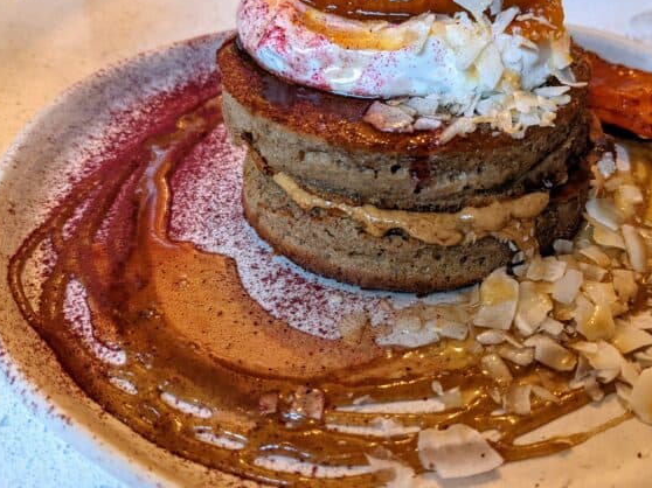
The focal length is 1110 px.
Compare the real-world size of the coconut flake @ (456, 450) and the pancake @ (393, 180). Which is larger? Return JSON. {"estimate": "pancake"}
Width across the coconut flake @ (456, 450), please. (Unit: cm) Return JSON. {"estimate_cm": 1.3}
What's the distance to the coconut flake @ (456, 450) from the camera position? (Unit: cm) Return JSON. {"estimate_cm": 27.3}
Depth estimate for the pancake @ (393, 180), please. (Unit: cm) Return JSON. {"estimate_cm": 30.8}
